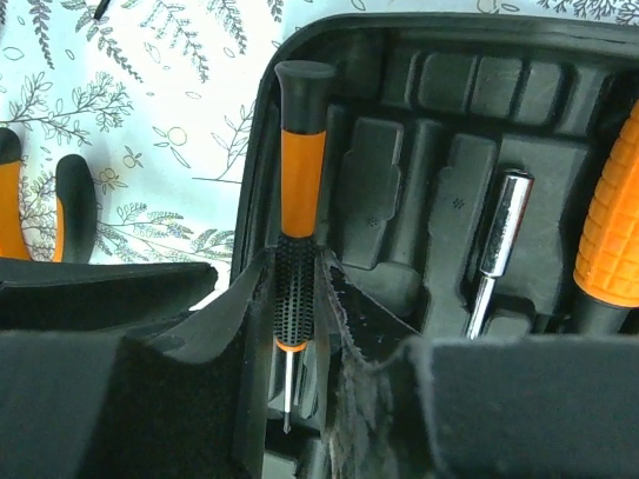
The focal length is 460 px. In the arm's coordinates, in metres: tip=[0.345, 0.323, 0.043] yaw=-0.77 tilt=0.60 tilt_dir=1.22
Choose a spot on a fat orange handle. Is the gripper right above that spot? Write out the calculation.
Fat orange handle: pixel (624, 250)
Where the gripper would land: (295, 259)
Gap right in the picture ≈ 0.093 m
Gap up in the picture ≈ 0.012 m
Picture right, in the arm's axes = (cos(yaw), sin(yaw)) = (cos(-0.77), sin(-0.77)) = (0.718, -0.696)
Picture up, in the arm's axes = (-sin(yaw), cos(yaw)) = (0.696, 0.718)
Move = gap right * picture right + gap up * picture up = 0.093 * (0.718, -0.696) + 0.012 * (0.696, 0.718) = (0.075, -0.056) m
Goal = tip + move = (0.345, 0.323) + (0.075, -0.056) = (0.420, 0.267) m
Distance to move = sqrt(0.075^2 + (-0.056)^2) = 0.094 m
Lined up (within 0.02 m)? 0.094 >= 0.02, so no
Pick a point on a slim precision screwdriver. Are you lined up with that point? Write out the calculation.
Slim precision screwdriver: pixel (305, 79)
Where the gripper would land: (295, 259)
Gap right in the picture ≈ 0.008 m
Gap up in the picture ≈ 0.058 m
Picture right, in the arm's axes = (cos(yaw), sin(yaw)) = (cos(-0.77), sin(-0.77)) = (0.718, -0.696)
Picture up, in the arm's axes = (-sin(yaw), cos(yaw)) = (0.696, 0.718)
Move = gap right * picture right + gap up * picture up = 0.008 * (0.718, -0.696) + 0.058 * (0.696, 0.718) = (0.046, 0.036) m
Goal = tip + move = (0.345, 0.323) + (0.046, 0.036) = (0.391, 0.359) m
Distance to move = sqrt(0.046^2 + 0.036^2) = 0.058 m
Lined up (within 0.02 m)? 0.058 >= 0.02, so no
